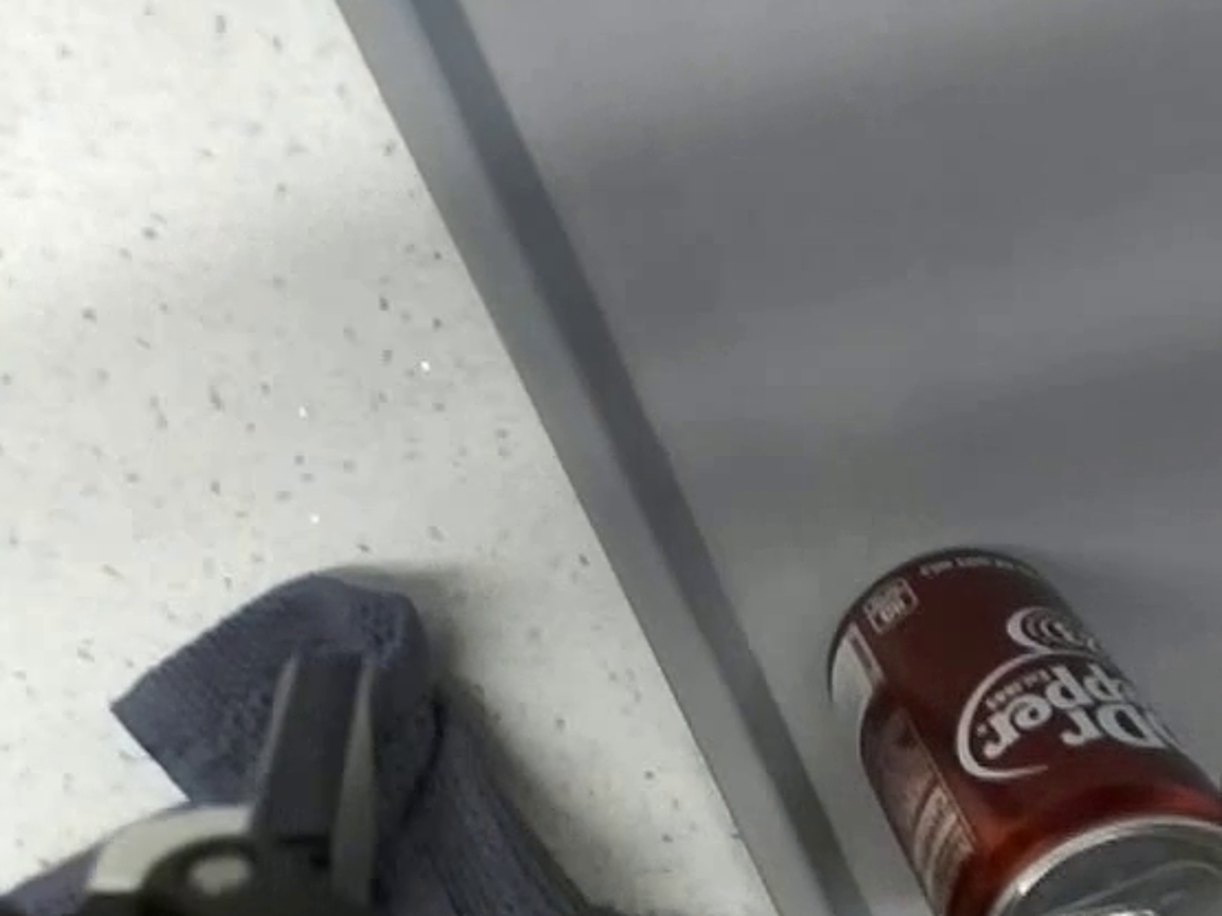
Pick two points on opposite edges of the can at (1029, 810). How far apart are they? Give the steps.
Actual span ≈ 5.2 cm
Opposite edges: (917, 872), (1173, 733)
Span in the image = sqrt((1173 - 917)^2 + (872 - 733)^2) = 291 px
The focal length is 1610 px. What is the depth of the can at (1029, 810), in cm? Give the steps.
Depth = focal length * actual span / span in the image = 1610 * 5.2 / 291 = 28.8 cm
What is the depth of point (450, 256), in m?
0.327
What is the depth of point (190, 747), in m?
0.347
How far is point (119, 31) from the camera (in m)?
0.302
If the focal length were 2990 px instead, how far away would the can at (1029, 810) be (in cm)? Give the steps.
Depth = focal length * actual span / span in the image = 2990 * 5.2 / 291 = 53.4 cm
